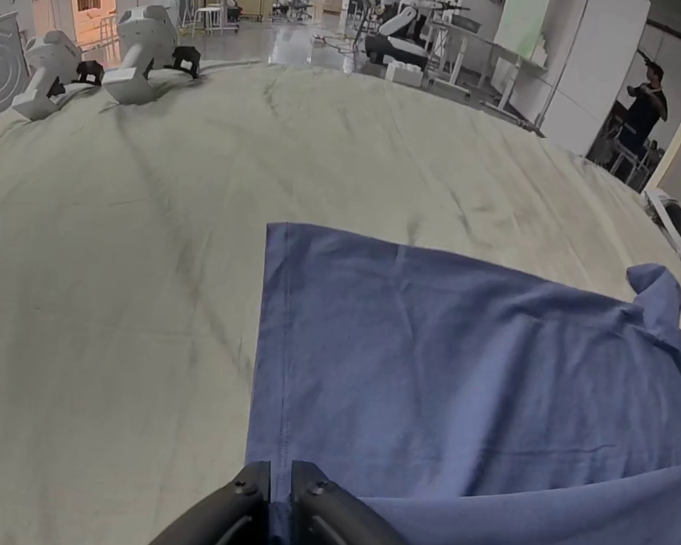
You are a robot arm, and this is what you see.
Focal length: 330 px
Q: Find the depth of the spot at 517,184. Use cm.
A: 47.8 cm
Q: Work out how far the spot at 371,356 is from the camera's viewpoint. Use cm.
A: 19.3 cm
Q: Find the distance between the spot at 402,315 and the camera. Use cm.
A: 21.8 cm
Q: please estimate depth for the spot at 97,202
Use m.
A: 0.254 m
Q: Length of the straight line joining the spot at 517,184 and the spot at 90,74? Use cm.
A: 87.0 cm
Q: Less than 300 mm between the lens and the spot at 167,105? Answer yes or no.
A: No
